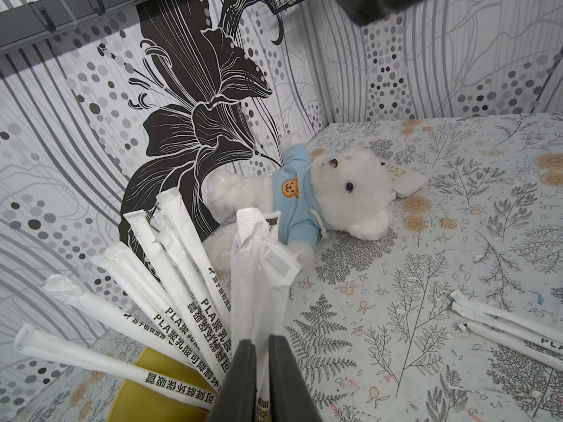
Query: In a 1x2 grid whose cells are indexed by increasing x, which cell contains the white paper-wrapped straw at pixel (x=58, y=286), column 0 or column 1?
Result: column 0
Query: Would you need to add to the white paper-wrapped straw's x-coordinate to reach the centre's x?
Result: yes
